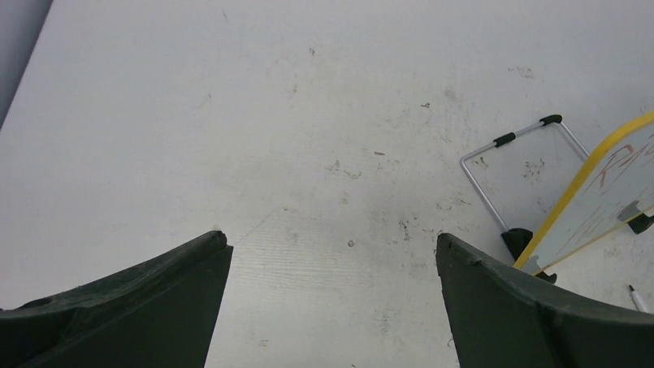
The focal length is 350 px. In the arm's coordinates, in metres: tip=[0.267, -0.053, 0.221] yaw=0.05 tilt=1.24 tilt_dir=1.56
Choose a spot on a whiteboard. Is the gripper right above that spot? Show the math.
Whiteboard: pixel (634, 171)
Where the gripper would land: (304, 288)
Error right in the image ≈ 0.229 m
Error up in the image ≈ 0.073 m
Image right, in the arm's axes = (cos(yaw), sin(yaw)) = (cos(0.05), sin(0.05)) = (0.999, 0.050)
Image up, in the arm's axes = (-sin(yaw), cos(yaw)) = (-0.050, 0.999)
Move = error right × image right + error up × image up = 0.229 × (0.999, 0.050) + 0.073 × (-0.050, 0.999) = (0.225, 0.084) m
Target = tip + move = (0.267, -0.053) + (0.225, 0.084) = (0.492, 0.031) m
Length of the move = √(0.225² + 0.084²) = 0.240 m
Lined up (within 0.02 m)? 0.240 ≥ 0.02, so no
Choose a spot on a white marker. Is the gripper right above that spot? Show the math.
White marker: pixel (634, 296)
Where the gripper would land: (304, 288)
Error right in the image ≈ 0.368 m
Error up in the image ≈ -0.003 m
Image right, in the arm's axes = (cos(yaw), sin(yaw)) = (cos(0.05), sin(0.05)) = (0.999, 0.050)
Image up, in the arm's axes = (-sin(yaw), cos(yaw)) = (-0.050, 0.999)
Move = error right × image right + error up × image up = 0.368 × (0.999, 0.050) + (-0.003) × (-0.050, 0.999) = (0.368, 0.015) m
Target = tip + move = (0.267, -0.053) + (0.368, 0.015) = (0.635, -0.038) m
Length of the move = √(0.368² + 0.015²) = 0.368 m
Lined up (within 0.02 m)? 0.368 ≥ 0.02, so no
